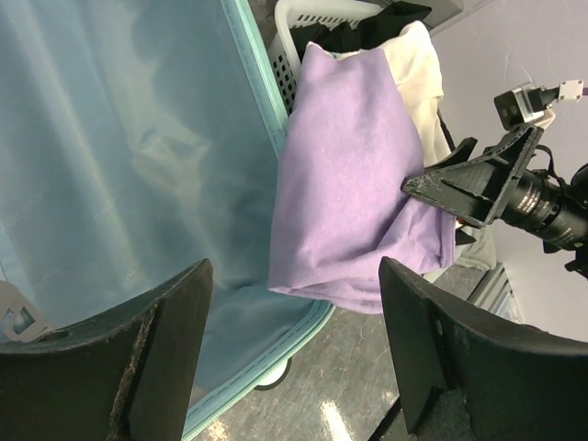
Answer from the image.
Operator: Determine how far the end effector tips are from the black cloth seen at (377,29).
Robot: 40.3 cm
Operator: Sideways, where's the basket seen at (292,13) compared to the fingertips?
Robot: Left by 0.5 cm
Operator: How far forward along the gripper's pointing direction does the basket sit relative to the gripper's fingertips?
Robot: 31.9 cm
